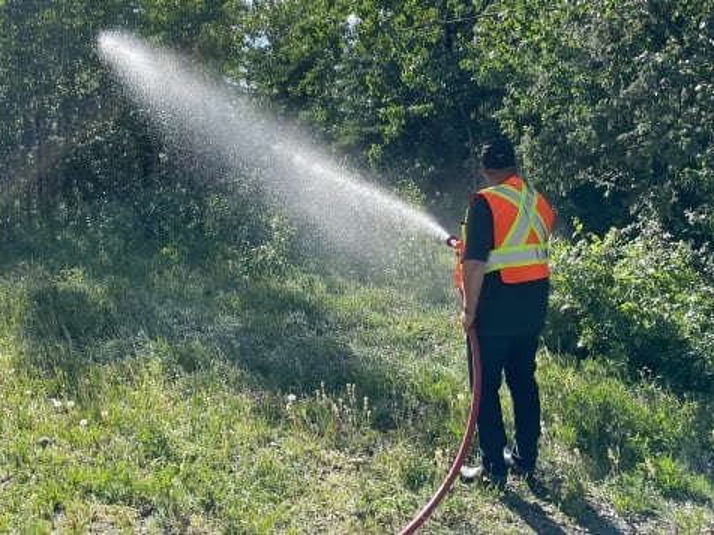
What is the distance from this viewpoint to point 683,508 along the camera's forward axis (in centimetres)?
447

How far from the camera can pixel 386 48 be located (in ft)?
35.6

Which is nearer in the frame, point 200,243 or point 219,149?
point 200,243

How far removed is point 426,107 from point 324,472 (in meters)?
9.13

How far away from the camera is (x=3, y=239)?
456 inches

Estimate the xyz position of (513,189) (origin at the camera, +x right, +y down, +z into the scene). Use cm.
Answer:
(79, -39, 436)

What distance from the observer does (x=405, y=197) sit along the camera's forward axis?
12736 mm

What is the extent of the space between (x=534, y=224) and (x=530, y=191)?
0.59 feet

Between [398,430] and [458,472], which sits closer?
[458,472]

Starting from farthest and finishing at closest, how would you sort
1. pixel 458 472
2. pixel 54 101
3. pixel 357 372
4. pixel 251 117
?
pixel 251 117 > pixel 54 101 > pixel 357 372 > pixel 458 472

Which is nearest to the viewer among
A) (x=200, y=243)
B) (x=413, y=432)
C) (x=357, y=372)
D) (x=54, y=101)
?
(x=413, y=432)

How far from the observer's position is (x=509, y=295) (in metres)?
4.37

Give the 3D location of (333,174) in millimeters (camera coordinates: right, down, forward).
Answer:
(-400, -1588, 14752)

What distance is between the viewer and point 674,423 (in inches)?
213

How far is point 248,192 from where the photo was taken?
13.0 meters

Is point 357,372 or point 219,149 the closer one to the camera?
point 357,372

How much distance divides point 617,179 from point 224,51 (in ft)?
27.9

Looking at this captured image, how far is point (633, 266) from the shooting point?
6979 millimetres

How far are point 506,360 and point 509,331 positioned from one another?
22cm

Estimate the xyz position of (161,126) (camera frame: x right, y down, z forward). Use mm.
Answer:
(-3334, -2400, 14623)

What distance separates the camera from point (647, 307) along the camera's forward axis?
6.62 meters

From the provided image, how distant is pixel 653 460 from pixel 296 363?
2658 millimetres

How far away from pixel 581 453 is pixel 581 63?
4512mm
